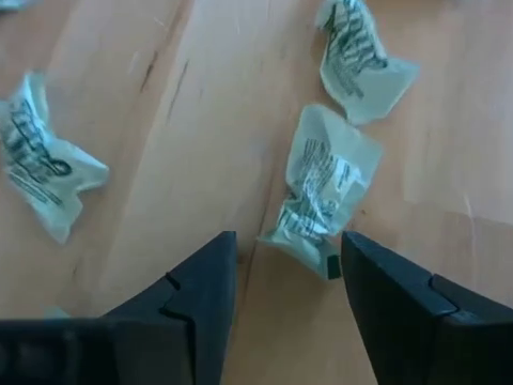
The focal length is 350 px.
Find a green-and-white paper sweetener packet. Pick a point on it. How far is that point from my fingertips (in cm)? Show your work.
Where the fingertips would meet: at (298, 250), depth ≈ 10.9 cm
Green-and-white paper sweetener packet: at (333, 160), depth ≈ 11.6 cm
Ahead = object depth - fingertip depth = 11.6 - 10.9 = 0.7 cm
Right of the fingertips ≈ 1.2 cm
Down from the fingertips ≈ -2.8 cm
Total distance = √(ahead² + right² + down²) = √(0.7² + 1.2² + (-2.8)²) = 3.1 cm
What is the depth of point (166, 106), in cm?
12.5
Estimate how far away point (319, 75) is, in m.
0.131
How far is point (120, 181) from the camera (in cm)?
11.7
